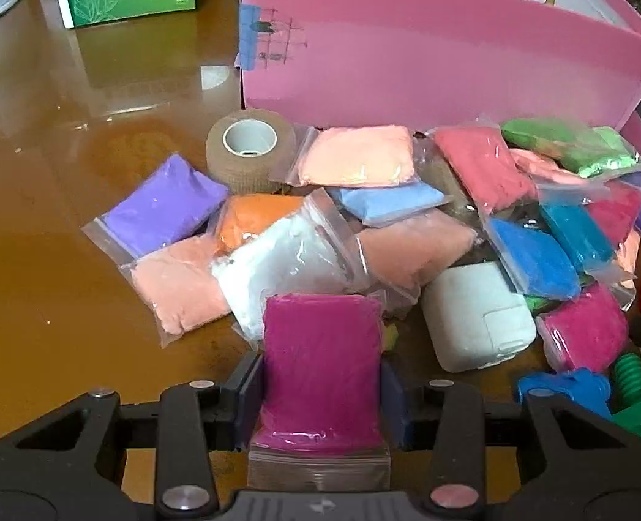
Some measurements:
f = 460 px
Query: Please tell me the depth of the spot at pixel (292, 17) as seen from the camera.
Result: Around 20.7cm
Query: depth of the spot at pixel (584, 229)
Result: Around 21.3cm
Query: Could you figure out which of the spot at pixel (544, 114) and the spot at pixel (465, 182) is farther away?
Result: The spot at pixel (544, 114)
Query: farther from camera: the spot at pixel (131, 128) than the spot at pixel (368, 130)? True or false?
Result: True
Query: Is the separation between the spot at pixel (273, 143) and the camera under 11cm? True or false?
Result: False
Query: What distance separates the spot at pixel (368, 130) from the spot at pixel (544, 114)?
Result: Around 14.0cm
